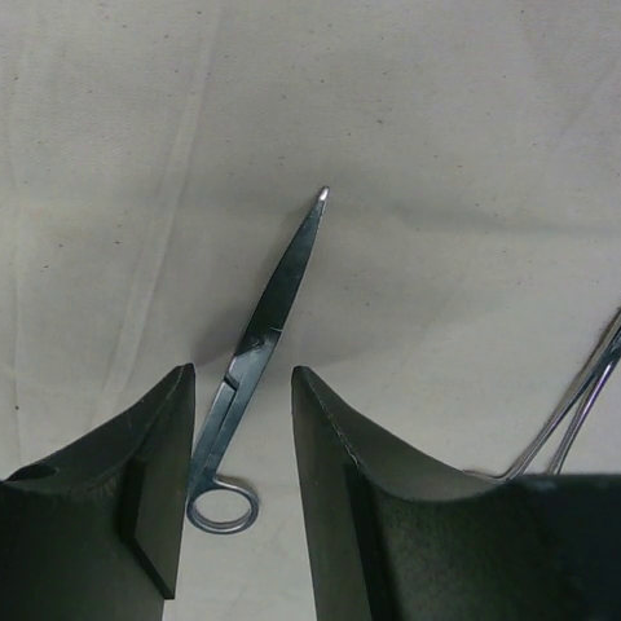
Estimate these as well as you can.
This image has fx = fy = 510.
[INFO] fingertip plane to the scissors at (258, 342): 0.01 meters.
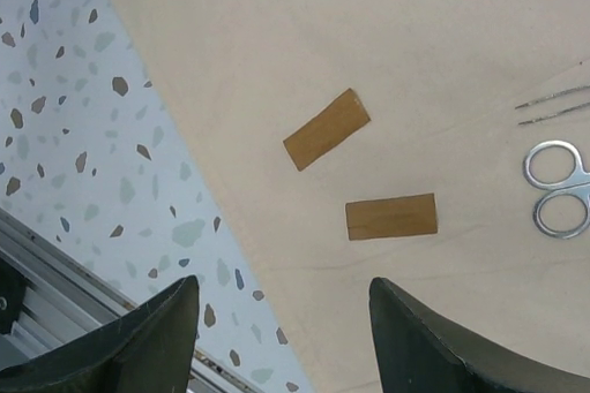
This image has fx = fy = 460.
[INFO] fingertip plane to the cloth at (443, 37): 0.17 meters.
